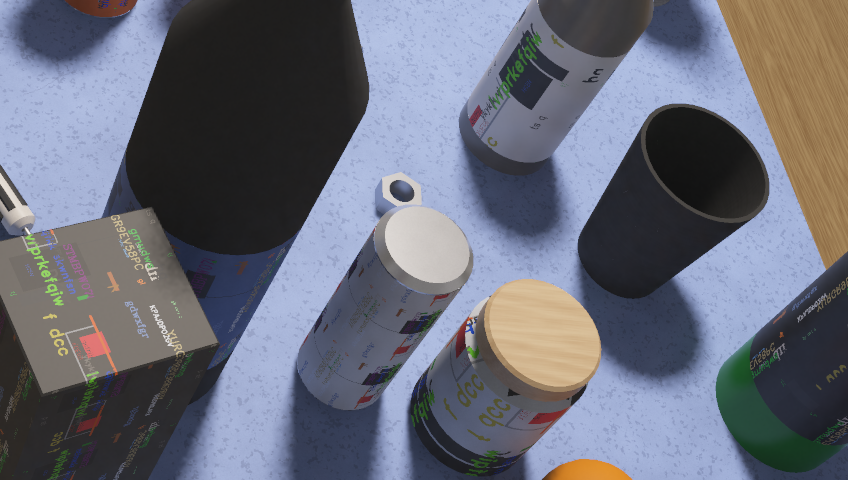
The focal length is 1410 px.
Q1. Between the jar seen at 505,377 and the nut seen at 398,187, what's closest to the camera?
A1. The jar

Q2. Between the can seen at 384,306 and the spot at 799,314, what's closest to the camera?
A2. The can seen at 384,306

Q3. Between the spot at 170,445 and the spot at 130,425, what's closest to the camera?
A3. The spot at 130,425

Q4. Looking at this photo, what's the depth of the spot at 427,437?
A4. Around 77.8 cm

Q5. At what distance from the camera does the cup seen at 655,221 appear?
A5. Around 83.7 cm

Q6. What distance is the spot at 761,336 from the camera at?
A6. Around 86.4 cm

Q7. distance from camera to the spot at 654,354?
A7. Around 89.2 cm

